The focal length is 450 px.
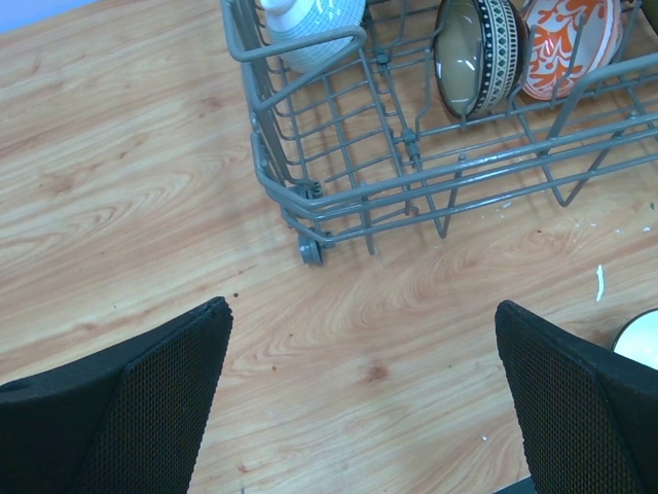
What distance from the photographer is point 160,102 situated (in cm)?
52.7

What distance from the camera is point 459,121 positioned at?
45.0cm

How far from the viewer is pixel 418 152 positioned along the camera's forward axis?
0.440 m

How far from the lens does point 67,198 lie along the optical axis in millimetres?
492

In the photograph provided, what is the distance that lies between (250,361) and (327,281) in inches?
3.82

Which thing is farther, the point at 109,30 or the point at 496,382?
the point at 109,30

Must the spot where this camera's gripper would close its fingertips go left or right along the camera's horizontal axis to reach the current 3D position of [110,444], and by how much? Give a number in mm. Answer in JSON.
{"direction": "left", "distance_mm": 51}

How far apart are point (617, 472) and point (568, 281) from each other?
0.338 meters

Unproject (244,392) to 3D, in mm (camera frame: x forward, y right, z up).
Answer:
(380, -71, -123)

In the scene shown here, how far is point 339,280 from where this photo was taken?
0.407m

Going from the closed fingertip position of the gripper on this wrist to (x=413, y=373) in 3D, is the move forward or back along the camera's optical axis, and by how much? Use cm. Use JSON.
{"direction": "forward", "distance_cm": 21.5}

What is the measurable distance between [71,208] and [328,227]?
10.89 inches

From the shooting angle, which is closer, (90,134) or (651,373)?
(651,373)

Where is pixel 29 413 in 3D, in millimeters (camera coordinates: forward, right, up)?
(64, -42, -23)

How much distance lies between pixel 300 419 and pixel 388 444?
0.241ft

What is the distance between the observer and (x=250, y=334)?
0.399m

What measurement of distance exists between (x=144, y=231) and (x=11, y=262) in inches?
5.46

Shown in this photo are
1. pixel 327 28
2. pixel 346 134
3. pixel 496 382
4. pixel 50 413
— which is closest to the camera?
pixel 50 413

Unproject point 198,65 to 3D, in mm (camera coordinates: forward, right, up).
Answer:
(542, -154, 216)

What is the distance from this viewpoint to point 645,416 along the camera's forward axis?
0.067 m

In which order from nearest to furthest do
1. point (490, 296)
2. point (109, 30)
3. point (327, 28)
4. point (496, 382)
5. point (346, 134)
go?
point (496, 382) → point (490, 296) → point (327, 28) → point (346, 134) → point (109, 30)

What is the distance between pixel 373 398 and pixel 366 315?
0.071 metres

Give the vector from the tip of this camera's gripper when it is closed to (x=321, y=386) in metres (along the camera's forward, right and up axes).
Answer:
(0.223, -0.017, -0.097)

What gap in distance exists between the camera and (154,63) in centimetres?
55.4

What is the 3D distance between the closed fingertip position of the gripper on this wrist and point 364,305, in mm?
248

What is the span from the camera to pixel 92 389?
7.9cm

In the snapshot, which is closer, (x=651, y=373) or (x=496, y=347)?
(x=651, y=373)
